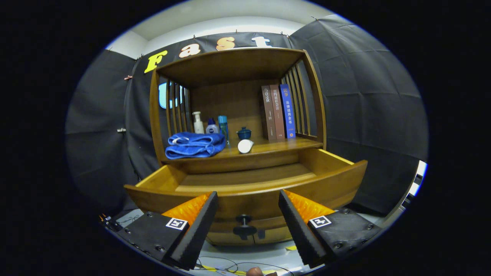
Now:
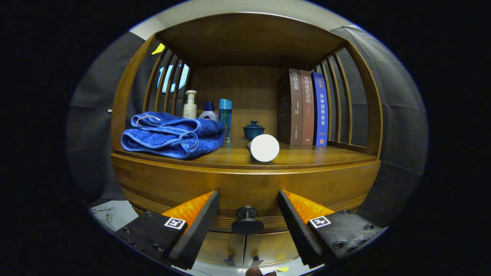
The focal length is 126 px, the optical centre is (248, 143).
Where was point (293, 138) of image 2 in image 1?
[270, 135]
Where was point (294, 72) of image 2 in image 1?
[265, 88]
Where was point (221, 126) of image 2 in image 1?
[223, 136]
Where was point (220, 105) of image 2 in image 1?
[219, 120]
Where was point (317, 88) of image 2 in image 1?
[283, 97]
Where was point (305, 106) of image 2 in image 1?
[276, 112]
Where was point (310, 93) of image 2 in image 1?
[278, 102]
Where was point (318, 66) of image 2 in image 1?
[286, 74]
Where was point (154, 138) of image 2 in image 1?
[189, 150]
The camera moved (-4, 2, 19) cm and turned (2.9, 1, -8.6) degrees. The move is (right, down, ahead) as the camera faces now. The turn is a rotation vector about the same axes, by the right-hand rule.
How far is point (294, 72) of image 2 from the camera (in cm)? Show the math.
Match in image 1: (265, 88)
Lens distortion: too large to triangulate
Estimated depth ≈ 30.6 cm
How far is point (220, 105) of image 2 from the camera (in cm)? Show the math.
Match in image 1: (219, 120)
Lens distortion: too large to triangulate
Estimated depth ≈ 33.9 cm
